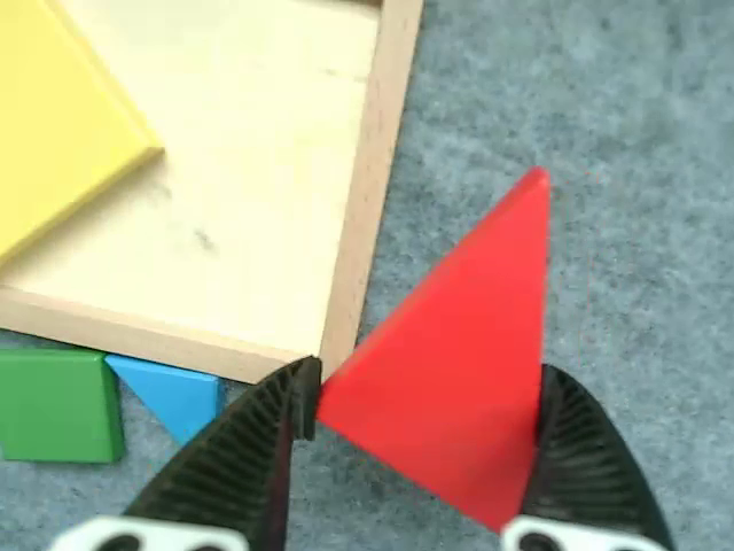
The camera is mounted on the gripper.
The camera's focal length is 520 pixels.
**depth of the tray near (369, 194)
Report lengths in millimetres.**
Approx. 143 mm.

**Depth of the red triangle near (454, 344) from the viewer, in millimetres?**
Approx. 110 mm.

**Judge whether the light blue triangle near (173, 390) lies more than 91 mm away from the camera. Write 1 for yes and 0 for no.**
1

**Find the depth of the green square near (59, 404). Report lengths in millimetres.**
Approx. 154 mm.

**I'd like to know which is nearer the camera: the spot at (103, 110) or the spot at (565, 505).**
The spot at (565, 505).

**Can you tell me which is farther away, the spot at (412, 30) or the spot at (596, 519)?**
The spot at (412, 30).

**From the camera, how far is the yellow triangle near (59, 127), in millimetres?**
Approx. 138 mm.

